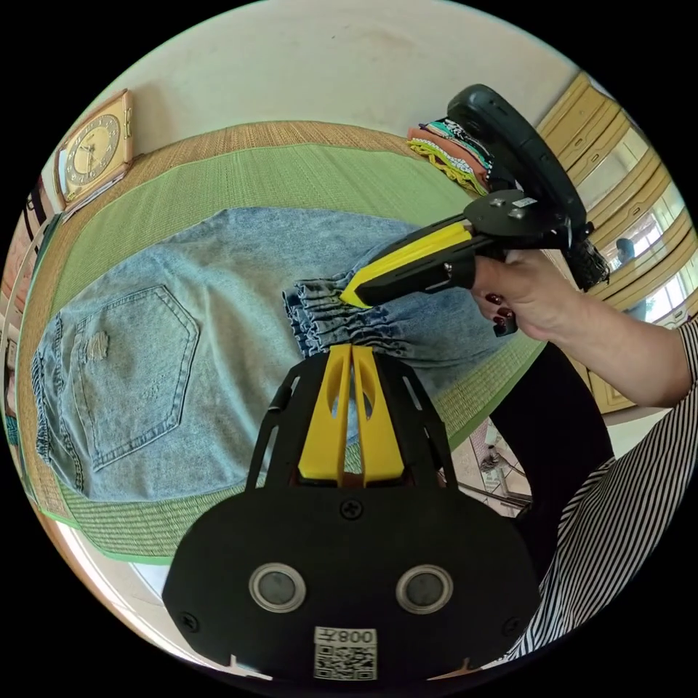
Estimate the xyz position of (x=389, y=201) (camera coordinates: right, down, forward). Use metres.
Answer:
(0.076, -0.325, 0.354)

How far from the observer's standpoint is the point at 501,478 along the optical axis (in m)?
0.836

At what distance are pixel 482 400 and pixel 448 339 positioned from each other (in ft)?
0.328

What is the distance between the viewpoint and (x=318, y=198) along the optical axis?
0.307 metres

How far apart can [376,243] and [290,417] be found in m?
0.286

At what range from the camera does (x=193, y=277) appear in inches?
7.42

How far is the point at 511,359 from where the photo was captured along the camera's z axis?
0.292m

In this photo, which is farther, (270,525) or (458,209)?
(458,209)

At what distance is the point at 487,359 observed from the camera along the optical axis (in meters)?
0.272

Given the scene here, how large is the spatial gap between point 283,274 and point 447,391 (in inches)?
9.82

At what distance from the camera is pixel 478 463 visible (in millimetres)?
857

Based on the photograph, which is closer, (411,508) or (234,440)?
(411,508)

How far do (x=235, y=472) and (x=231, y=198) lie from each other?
0.424 metres

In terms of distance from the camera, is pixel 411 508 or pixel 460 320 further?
pixel 460 320

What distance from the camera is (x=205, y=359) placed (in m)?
0.172

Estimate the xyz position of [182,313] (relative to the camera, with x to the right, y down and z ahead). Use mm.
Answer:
(-192, -48, 178)

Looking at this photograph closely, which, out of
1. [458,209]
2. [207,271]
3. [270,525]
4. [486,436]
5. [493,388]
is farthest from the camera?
[486,436]

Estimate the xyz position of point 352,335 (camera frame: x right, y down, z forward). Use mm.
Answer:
(0, -20, 200)

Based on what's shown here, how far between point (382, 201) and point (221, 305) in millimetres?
368

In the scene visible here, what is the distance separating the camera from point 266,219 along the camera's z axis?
0.241m

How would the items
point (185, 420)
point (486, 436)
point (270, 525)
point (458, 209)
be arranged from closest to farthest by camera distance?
point (270, 525) → point (185, 420) → point (458, 209) → point (486, 436)

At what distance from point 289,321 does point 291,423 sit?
15.3 cm

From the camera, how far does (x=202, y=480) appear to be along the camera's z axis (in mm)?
137
